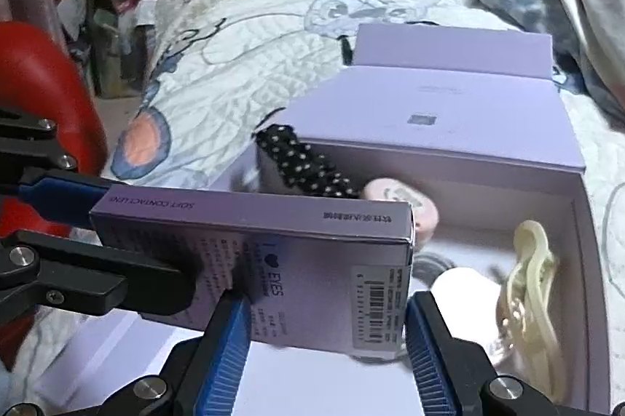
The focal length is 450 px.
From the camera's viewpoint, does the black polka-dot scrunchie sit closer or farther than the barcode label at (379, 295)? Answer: Farther
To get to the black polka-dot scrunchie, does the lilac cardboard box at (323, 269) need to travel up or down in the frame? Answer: Up
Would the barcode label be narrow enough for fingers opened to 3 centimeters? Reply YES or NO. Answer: YES
